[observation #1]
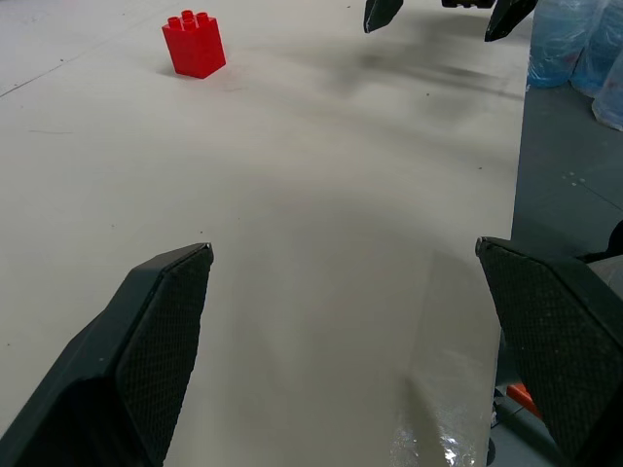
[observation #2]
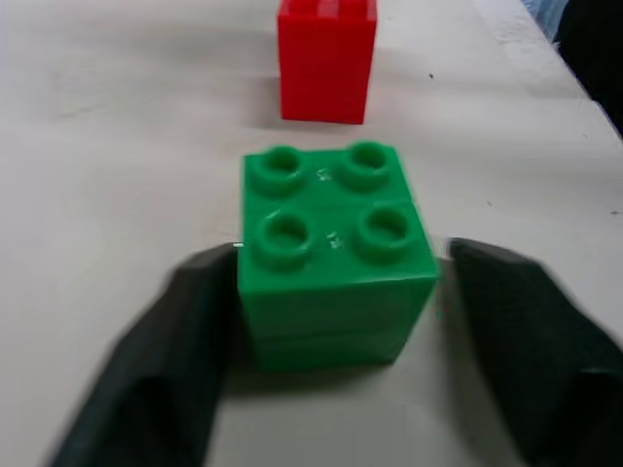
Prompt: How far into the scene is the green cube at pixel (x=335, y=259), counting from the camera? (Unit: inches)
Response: 3 inches

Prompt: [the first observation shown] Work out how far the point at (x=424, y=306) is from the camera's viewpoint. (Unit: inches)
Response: 6 inches

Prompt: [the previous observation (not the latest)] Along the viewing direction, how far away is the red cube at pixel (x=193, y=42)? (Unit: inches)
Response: 11 inches

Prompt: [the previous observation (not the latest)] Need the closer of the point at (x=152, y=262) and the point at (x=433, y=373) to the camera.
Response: the point at (x=152, y=262)

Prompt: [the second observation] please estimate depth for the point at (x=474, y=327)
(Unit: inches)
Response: 4 inches

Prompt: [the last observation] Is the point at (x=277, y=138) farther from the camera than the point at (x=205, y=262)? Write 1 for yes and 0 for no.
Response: 1

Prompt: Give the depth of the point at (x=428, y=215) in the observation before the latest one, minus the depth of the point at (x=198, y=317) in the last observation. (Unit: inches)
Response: 5 inches

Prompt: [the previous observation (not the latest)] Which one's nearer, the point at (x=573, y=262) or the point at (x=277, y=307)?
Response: the point at (x=573, y=262)

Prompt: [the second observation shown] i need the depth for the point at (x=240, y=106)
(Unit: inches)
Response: 6 inches

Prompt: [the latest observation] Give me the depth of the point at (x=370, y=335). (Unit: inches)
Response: 3 inches

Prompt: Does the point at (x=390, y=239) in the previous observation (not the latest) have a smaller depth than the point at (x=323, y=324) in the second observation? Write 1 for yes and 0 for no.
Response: 0

